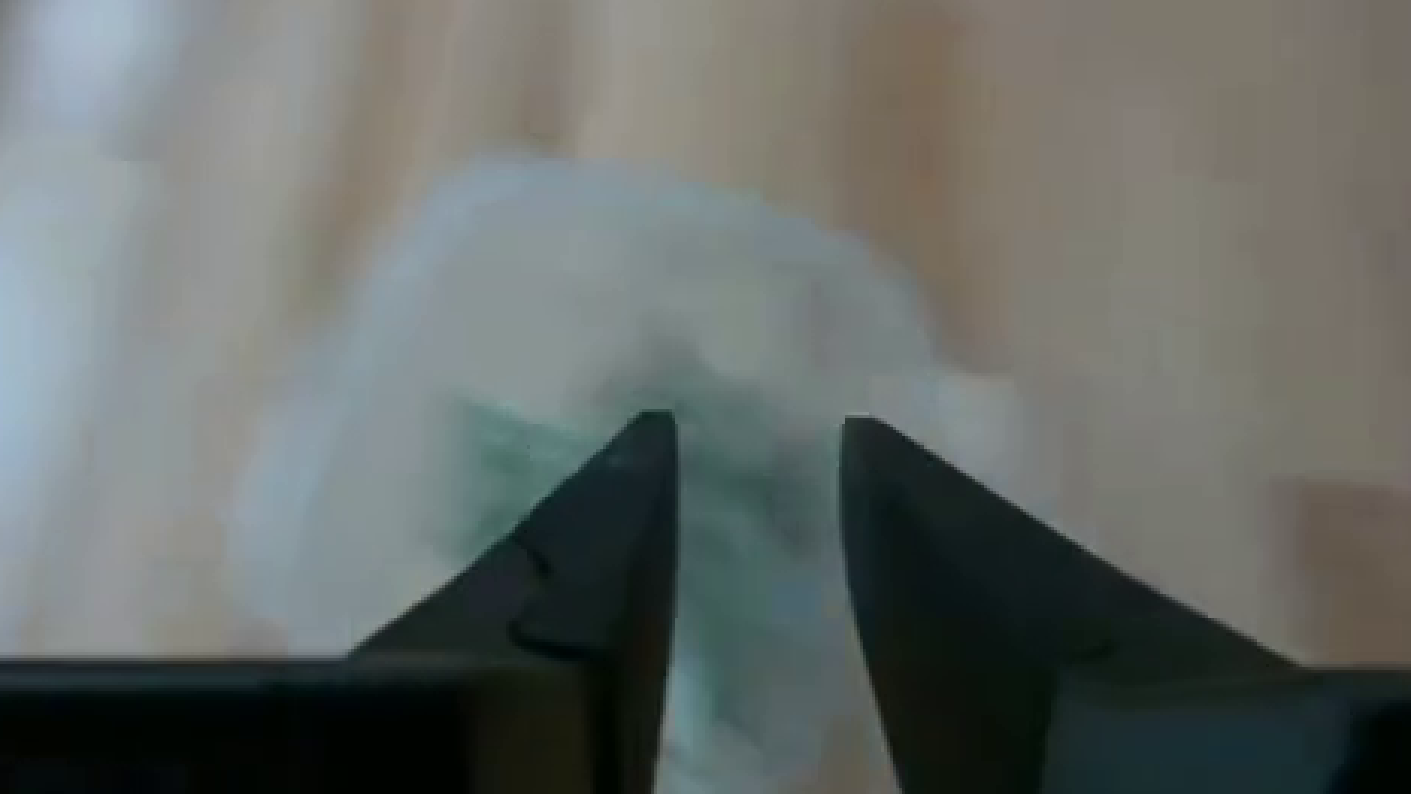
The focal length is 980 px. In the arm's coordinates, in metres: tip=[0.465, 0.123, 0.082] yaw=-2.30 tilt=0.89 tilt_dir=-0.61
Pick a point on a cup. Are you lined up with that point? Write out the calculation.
Cup: pixel (588, 356)
Where the gripper would land if it went straight down: (802, 620)
Error right in the picture ~ -0.040 m
Error up in the picture ~ 0.054 m
Picture right, in the arm's axes = (cos(yaw), sin(yaw)) = (cos(-2.30), sin(-2.30)) = (-0.666, -0.746)
Picture up, in the arm's axes = (-sin(yaw), cos(yaw)) = (0.746, -0.666)
Move = error right * picture right + error up * picture up = -0.040 * (-0.666, -0.746) + 0.054 * (0.746, -0.666) = (0.067, -0.006) m
Target = tip + move = (0.465, 0.123) + (0.067, -0.006) = (0.532, 0.117) m
Distance to move = sqrt(0.067**2 + (-0.006)**2) = 0.067 m
Lined up (within 0.02 m)? 0.067 >= 0.02, so no
